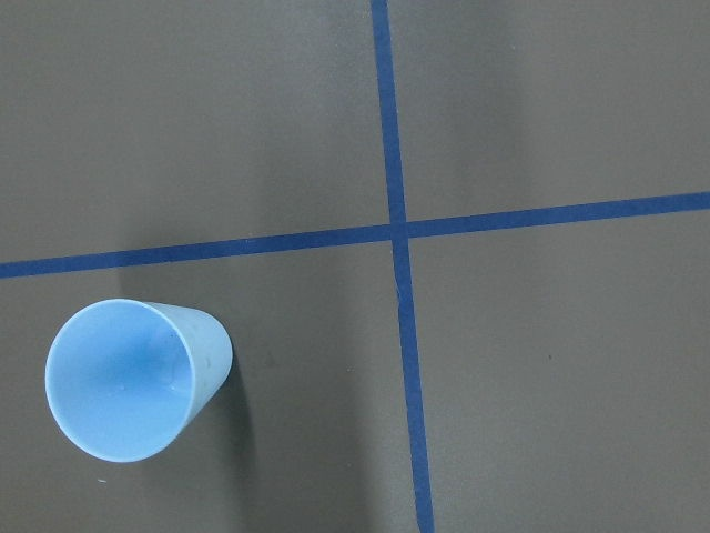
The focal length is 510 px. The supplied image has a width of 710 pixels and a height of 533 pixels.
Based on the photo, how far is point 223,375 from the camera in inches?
12.10

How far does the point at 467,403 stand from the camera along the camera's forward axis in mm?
313

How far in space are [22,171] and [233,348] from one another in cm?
18.2

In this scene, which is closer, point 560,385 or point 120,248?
point 560,385

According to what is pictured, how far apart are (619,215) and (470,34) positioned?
14.0cm

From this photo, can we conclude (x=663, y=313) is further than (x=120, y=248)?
No

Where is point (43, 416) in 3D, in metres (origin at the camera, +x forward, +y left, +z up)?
(0.339, 0.207, -0.101)

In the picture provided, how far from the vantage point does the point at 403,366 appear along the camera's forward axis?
1.037 ft

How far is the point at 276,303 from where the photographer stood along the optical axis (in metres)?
0.32

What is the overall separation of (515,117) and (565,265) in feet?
0.31

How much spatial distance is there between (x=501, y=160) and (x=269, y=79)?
0.15m

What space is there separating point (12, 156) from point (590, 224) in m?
0.37

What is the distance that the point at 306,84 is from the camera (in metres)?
0.32

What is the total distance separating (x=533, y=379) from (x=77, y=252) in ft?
0.98

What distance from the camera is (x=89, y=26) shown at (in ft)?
1.08

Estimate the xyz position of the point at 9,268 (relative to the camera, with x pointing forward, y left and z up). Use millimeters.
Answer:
(339, 229, -2)

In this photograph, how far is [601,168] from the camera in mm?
303

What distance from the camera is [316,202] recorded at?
31.9 cm

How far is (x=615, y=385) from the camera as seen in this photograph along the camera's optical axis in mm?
305

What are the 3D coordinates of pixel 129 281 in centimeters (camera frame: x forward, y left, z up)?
(33.2, 14.6, -1.1)
